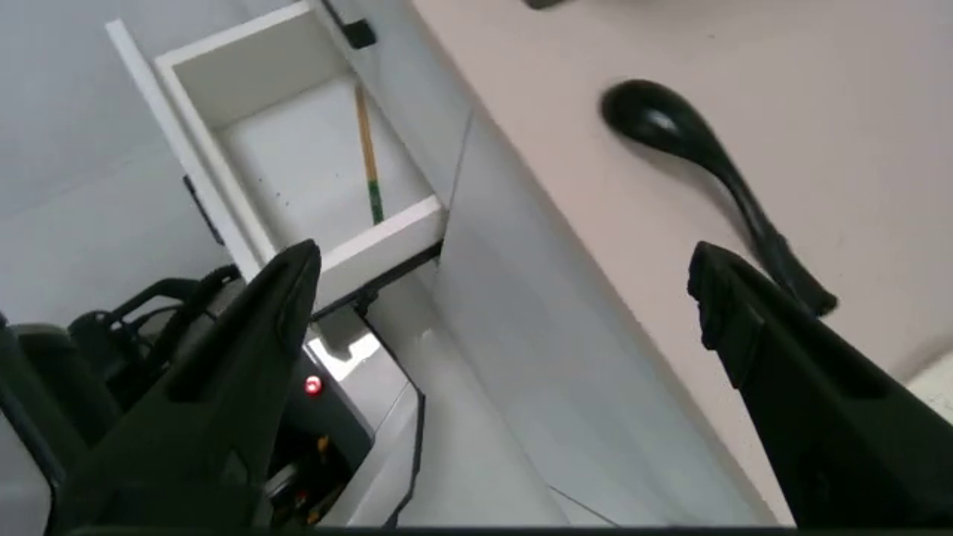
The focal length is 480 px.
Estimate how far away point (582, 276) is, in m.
0.29
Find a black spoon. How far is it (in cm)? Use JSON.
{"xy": [646, 112], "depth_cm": 25.6}
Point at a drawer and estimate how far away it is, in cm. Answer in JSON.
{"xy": [249, 97], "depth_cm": 66.3}
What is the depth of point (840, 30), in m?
0.32
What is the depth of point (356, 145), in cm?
69.2
